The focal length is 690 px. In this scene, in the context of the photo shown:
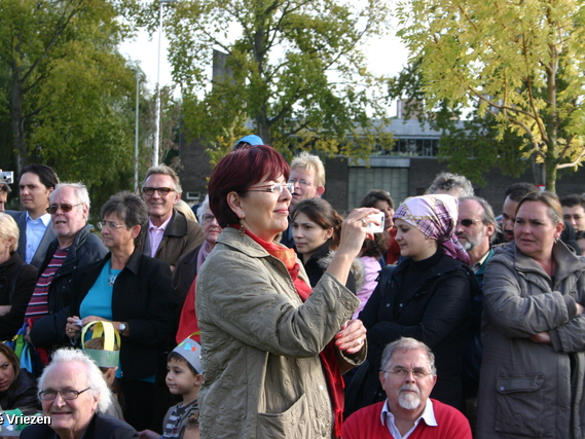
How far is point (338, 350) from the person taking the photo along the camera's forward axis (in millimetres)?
2523

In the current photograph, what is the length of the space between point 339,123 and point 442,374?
2105 centimetres

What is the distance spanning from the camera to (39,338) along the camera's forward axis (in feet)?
16.4

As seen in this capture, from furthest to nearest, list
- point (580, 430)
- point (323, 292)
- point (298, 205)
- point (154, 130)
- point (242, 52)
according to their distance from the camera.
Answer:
1. point (154, 130)
2. point (242, 52)
3. point (298, 205)
4. point (580, 430)
5. point (323, 292)

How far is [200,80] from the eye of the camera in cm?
2359

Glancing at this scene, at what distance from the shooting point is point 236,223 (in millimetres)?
2481

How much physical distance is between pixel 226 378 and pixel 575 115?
7.46m

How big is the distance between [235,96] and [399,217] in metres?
20.3

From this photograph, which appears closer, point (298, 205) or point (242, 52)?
point (298, 205)

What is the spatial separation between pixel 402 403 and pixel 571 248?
144cm

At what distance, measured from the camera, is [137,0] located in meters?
25.7

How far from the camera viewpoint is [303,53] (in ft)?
78.4

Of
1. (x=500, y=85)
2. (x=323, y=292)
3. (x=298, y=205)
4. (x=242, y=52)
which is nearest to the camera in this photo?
(x=323, y=292)

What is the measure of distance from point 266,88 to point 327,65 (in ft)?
8.16

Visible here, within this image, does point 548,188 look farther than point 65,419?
Yes

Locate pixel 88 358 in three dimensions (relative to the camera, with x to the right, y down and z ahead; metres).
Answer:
(-1.24, 0.85, 4.21)

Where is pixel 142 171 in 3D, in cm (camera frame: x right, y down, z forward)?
(-673, -217, 3097)

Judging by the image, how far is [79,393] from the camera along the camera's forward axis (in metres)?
3.88

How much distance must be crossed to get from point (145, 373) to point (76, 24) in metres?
24.1

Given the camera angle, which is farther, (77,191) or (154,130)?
(154,130)

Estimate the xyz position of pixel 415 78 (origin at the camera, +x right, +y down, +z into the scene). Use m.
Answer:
(5.30, -6.05, 29.89)

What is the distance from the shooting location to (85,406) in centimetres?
389

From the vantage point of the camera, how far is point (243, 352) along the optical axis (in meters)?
2.27
